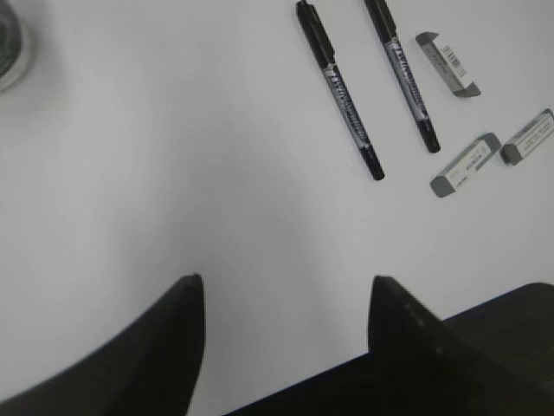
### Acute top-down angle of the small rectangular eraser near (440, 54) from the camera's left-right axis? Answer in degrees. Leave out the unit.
46

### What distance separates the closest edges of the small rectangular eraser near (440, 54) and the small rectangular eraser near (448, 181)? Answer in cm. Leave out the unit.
3.2

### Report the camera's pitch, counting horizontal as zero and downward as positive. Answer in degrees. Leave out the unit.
74

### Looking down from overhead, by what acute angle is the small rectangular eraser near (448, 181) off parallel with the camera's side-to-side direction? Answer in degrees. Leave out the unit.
40

